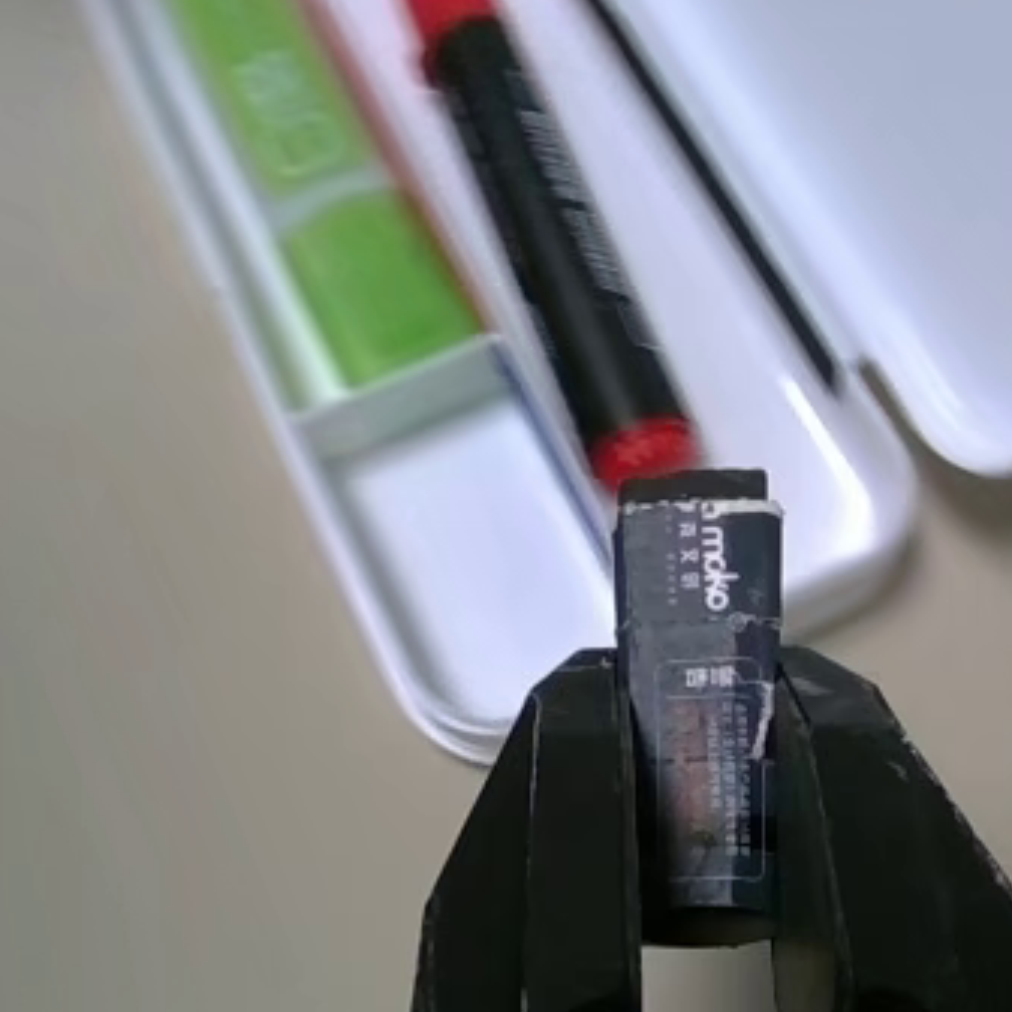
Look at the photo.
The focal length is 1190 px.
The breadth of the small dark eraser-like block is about 1.3 cm.
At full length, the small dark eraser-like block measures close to 4.6 cm.
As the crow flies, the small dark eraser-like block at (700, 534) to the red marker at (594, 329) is 8.2 cm.
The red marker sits 18.9 cm from the camera.
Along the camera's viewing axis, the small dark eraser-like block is 11.7 cm out.
